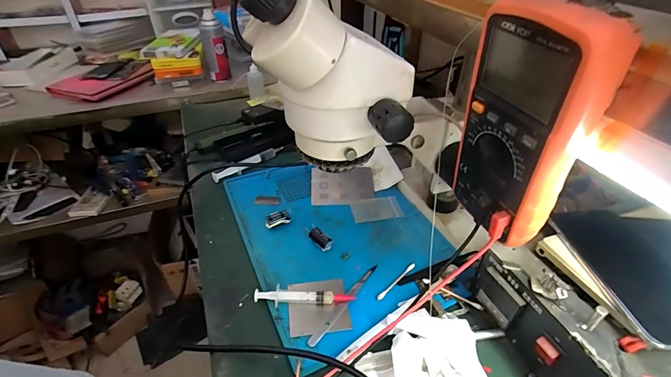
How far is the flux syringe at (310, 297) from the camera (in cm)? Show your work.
Endpoints: (253, 295), (355, 297)
Real span ≈ 11.8 cm
Span in pixels = √((355 − 253)² + (297 − 295)²) = 102 px
Focal length ≈ 350 px
Depth = focal length × real span ÷ span in pixels = 350 × 11.8 ÷ 102 = 40.5 cm
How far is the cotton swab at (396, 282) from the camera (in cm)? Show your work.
Endpoints: (377, 300), (414, 263)
Real span ≈ 6.4 cm
Span in pixels = √((414 − 377)² + (300 − 263)²) = 52 px
Depth = focal length × real span ÷ span in pixels = 350 × 6.4 ÷ 52 = 43.1 cm
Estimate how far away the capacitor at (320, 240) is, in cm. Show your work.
Endpoints: (310, 229), (330, 249)
Real span ≈ 3.9 cm
Span in pixels = √((330 − 310)² + (249 − 229)²) = 28 px
Depth = focal length × real span ÷ span in pixels = 350 × 3.9 ÷ 28 = 48.8 cm
